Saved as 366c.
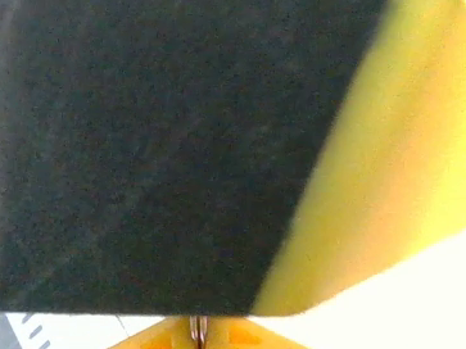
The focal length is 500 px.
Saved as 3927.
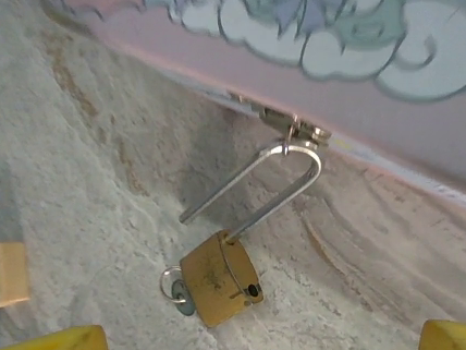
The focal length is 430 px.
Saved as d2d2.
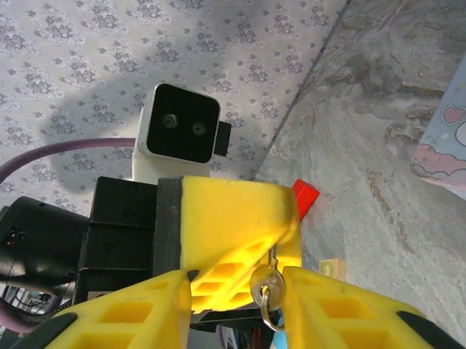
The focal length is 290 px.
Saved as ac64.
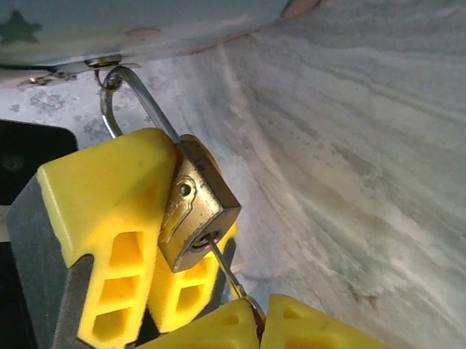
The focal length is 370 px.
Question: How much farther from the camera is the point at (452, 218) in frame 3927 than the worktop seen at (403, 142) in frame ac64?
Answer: 8.2 cm

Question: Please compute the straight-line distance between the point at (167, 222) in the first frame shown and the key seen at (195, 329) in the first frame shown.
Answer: 4.4 cm

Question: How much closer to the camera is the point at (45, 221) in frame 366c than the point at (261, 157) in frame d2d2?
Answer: 66.1 cm

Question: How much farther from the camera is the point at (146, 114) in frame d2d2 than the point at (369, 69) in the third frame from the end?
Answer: 8.0 cm

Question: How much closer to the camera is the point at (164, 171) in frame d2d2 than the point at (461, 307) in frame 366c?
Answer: 3.5 cm

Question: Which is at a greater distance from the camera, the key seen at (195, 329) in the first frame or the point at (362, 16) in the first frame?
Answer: the key seen at (195, 329) in the first frame

